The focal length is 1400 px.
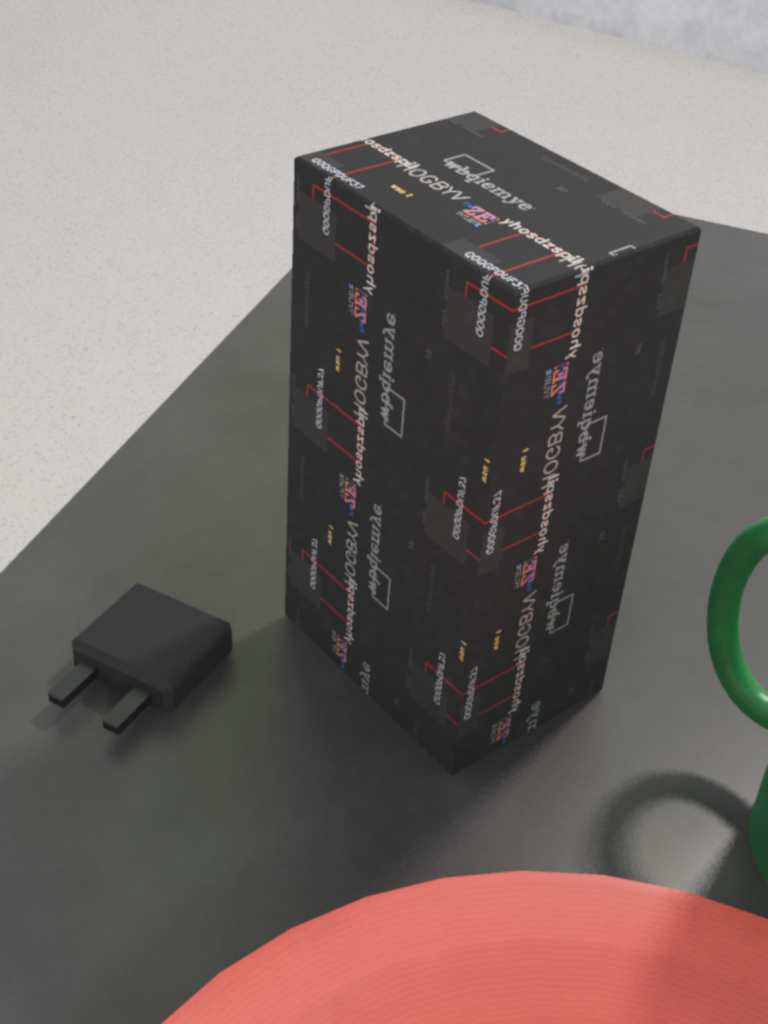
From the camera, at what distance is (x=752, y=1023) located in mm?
367

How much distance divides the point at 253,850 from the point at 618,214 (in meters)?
0.21

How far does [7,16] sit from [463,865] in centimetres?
331.8

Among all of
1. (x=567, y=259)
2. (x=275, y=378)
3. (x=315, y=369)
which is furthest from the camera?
(x=275, y=378)

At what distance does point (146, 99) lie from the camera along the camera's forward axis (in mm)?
2980

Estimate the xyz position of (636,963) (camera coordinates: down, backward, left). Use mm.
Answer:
(122, -378, -68)

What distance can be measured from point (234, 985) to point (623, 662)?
0.633 feet

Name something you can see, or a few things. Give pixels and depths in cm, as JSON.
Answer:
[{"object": "box", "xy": [472, 420], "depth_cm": 37.0}]

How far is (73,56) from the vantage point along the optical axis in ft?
10.34

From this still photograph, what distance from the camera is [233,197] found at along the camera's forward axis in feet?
8.62

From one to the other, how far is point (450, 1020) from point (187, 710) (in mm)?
143

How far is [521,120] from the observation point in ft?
9.88

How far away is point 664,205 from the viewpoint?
271.2cm

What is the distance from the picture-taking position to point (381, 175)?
1.269ft

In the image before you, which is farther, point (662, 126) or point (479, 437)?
point (662, 126)

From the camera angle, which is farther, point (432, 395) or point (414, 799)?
point (414, 799)

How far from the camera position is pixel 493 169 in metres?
0.39

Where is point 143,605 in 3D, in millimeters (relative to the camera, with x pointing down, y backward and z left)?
(32, -478, 82)
